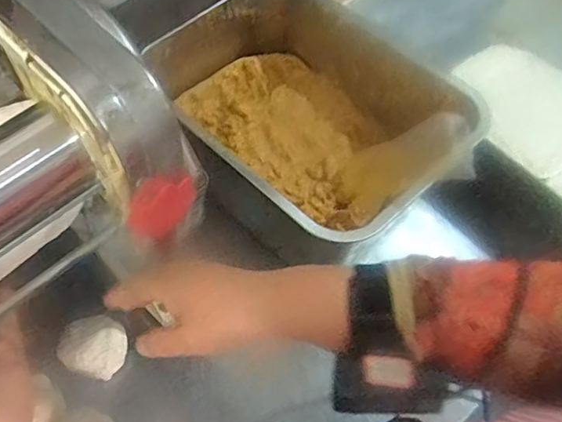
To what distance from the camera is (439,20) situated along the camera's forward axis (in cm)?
92.4

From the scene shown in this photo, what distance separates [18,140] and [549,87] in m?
0.704

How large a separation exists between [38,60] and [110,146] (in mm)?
67

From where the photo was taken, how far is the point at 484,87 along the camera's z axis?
87.2cm

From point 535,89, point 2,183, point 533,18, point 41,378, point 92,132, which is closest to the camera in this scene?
point 92,132

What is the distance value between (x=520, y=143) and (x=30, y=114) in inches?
28.84

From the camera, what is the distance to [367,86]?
72.2 centimetres

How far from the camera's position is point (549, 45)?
932 millimetres

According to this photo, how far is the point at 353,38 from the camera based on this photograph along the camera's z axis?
70.0 centimetres

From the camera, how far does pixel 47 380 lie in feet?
1.770

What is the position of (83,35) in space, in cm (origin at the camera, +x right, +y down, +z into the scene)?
(-12.1, -10.7, 32.6)

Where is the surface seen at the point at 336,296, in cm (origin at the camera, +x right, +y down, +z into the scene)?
(3.6, 5.6, 35.8)

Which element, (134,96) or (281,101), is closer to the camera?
(134,96)

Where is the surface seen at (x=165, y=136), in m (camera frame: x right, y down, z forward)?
(-0.071, -0.046, 0.329)

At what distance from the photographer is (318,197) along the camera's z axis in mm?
597

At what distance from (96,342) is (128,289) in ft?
0.600

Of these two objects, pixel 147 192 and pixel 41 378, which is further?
pixel 41 378

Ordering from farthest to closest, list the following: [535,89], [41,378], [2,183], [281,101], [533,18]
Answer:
[533,18]
[535,89]
[281,101]
[41,378]
[2,183]

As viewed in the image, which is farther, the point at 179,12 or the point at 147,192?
the point at 179,12

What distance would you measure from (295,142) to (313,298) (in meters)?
0.349

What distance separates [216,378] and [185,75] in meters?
0.379

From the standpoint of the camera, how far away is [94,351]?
1.798ft

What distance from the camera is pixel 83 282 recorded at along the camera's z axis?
0.588 metres
